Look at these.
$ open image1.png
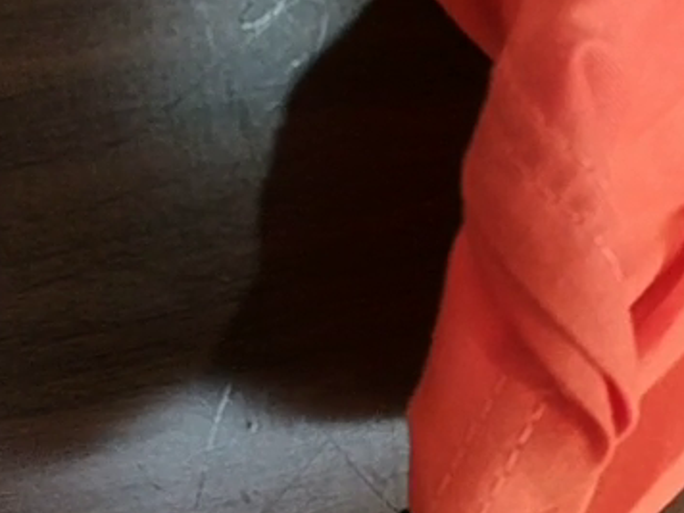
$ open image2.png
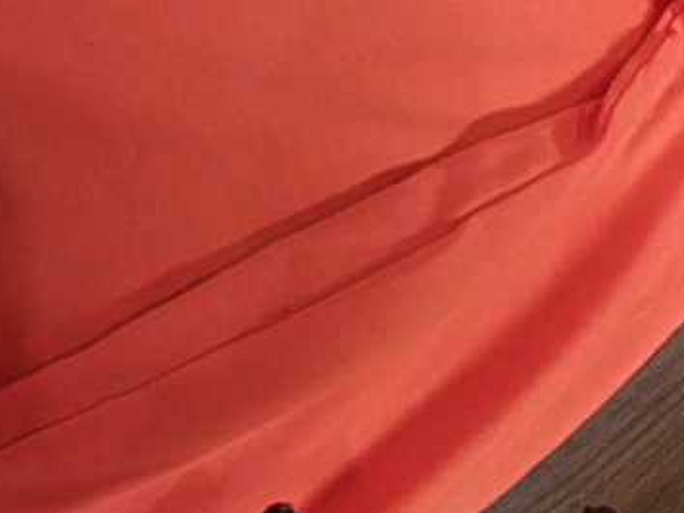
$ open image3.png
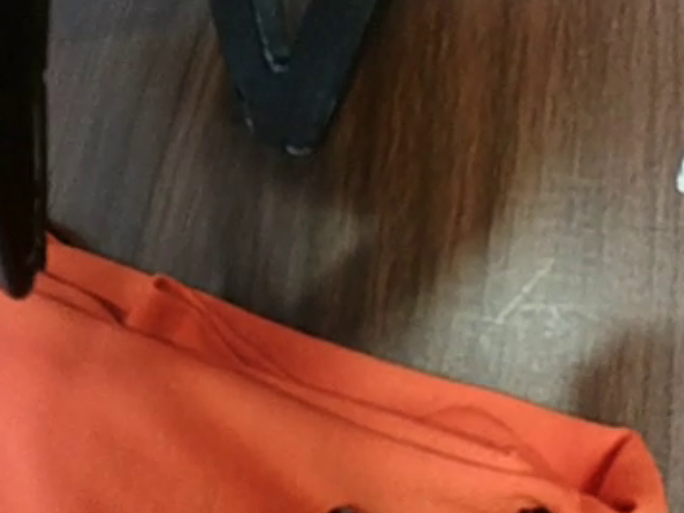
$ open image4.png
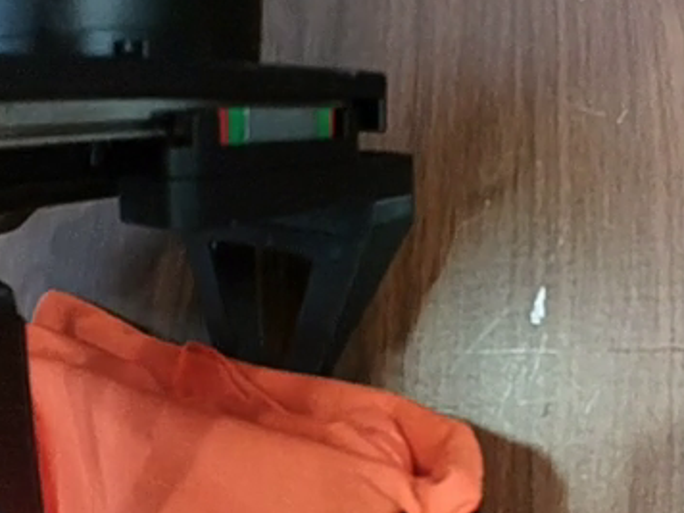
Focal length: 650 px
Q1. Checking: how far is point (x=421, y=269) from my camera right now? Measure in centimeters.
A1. About 17.5 centimeters.

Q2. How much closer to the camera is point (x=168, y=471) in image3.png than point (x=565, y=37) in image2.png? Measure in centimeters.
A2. 5.9 centimeters.

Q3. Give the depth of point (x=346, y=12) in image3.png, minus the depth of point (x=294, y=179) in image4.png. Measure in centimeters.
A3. -2.4 centimeters.

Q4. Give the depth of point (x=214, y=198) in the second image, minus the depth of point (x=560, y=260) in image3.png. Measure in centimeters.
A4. 2.4 centimeters.

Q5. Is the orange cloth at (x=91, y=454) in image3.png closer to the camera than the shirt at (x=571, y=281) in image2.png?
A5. Yes.

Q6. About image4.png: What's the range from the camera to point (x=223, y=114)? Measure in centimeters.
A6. About 10.1 centimeters.

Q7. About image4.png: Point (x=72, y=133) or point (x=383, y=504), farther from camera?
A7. Point (x=383, y=504).

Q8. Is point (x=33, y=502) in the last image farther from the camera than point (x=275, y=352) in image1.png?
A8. No.

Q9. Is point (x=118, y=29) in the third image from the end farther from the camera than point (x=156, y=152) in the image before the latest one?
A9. No.

